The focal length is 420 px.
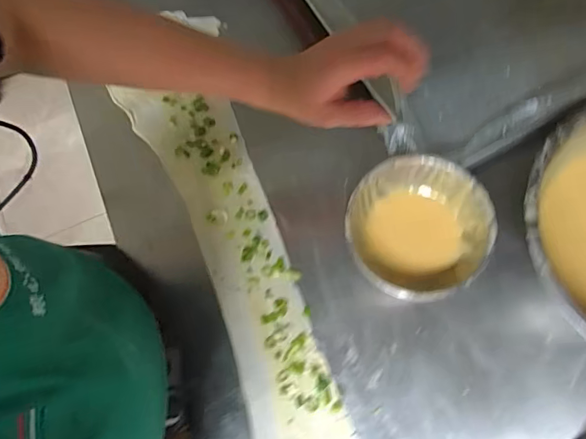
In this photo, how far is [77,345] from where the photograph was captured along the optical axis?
0.877 ft

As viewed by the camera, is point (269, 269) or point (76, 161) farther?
point (76, 161)

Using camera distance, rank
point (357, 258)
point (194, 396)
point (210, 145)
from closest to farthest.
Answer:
1. point (357, 258)
2. point (194, 396)
3. point (210, 145)

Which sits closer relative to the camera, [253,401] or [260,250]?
[253,401]

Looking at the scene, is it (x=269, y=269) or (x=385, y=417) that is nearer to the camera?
(x=385, y=417)

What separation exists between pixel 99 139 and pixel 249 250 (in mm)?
350

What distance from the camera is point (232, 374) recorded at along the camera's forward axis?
1.693 feet

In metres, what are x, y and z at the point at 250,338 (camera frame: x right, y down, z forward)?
(-0.051, 0.149, 0.523)

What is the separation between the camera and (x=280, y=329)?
51.6cm

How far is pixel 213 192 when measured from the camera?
1.934 feet

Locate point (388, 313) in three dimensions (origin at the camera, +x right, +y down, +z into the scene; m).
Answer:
(0.122, 0.120, 0.515)

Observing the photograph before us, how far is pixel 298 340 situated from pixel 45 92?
65.11 inches

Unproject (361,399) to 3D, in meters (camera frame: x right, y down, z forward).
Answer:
(0.082, 0.212, 0.479)

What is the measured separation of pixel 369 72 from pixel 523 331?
403 millimetres

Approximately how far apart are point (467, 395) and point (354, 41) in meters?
0.407

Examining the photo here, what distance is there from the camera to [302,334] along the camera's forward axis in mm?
511

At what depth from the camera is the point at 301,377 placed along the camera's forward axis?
1.620 feet

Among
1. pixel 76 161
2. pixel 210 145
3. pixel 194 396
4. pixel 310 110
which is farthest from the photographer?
pixel 76 161

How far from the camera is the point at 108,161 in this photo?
73.0cm

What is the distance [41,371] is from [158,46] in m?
0.259

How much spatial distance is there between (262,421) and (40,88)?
1686mm

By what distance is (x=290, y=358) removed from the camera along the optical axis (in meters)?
0.503

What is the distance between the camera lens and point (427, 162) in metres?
0.490
